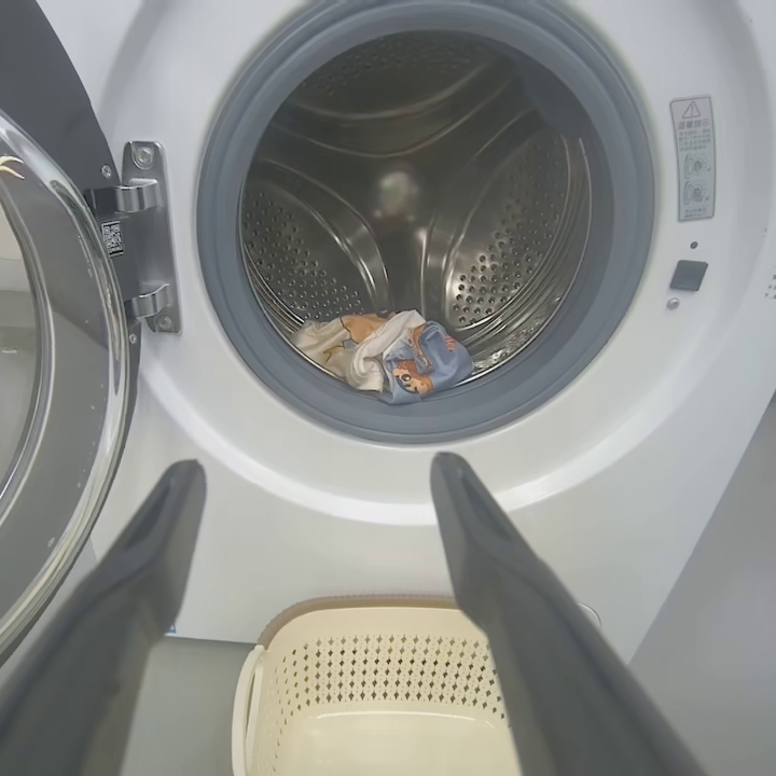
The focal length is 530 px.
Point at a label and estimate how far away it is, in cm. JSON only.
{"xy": [693, 116], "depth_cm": 33.8}
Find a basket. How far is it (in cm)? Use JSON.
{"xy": [368, 686], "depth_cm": 57.5}
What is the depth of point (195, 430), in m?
0.499
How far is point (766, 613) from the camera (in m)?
0.756
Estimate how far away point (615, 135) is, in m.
0.354
